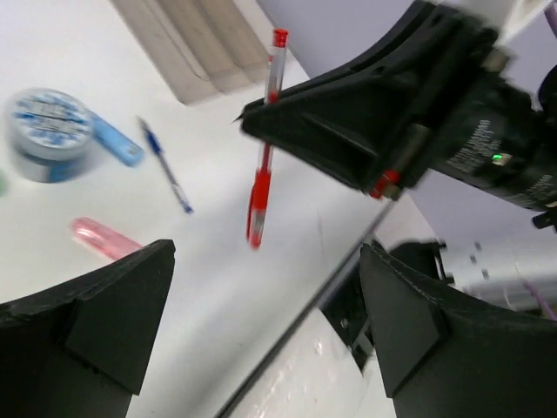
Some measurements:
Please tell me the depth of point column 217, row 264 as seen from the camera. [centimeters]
Around 42.4cm.
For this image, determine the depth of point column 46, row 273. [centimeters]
The depth is 31.5cm.
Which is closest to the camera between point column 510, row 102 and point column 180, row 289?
That would be point column 510, row 102.
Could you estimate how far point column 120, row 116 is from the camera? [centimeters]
I'd estimate 41.7cm.
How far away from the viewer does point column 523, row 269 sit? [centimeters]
Its depth is about 40.3cm.
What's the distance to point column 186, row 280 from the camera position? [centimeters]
Depth: 39.3cm.
